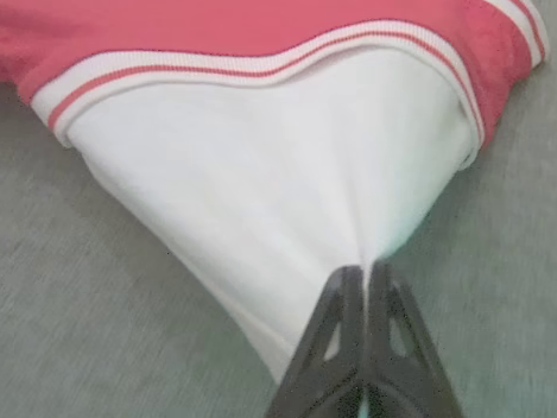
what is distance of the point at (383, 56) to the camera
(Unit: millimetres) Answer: The point at (383, 56) sits about 183 mm away.
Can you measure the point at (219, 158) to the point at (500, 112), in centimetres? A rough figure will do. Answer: Around 12 cm.
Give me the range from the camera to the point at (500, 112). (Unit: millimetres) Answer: The camera is 223 mm from the point at (500, 112).
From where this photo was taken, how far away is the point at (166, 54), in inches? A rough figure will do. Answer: It's 8 in away.
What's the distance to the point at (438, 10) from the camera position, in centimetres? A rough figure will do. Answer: The depth is 22 cm.
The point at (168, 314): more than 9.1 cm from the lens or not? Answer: Yep.
